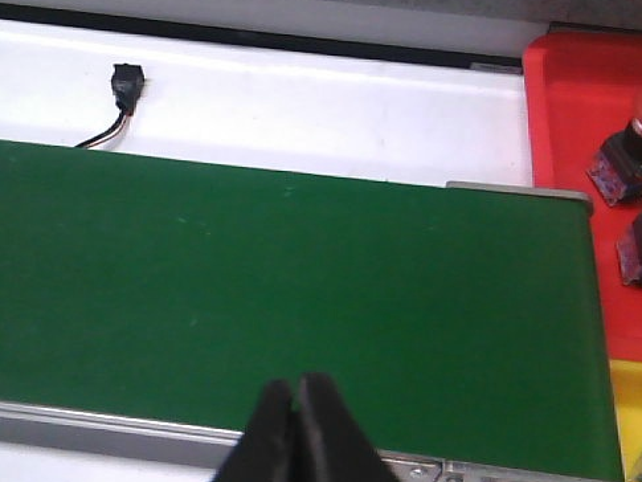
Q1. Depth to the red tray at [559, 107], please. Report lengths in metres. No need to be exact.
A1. 0.49

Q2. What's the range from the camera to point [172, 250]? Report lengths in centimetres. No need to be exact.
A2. 33

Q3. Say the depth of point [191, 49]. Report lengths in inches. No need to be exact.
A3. 20

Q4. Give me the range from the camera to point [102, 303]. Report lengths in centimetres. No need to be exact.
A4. 31

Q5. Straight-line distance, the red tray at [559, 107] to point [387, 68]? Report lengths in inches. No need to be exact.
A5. 5

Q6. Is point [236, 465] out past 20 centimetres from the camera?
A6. No.

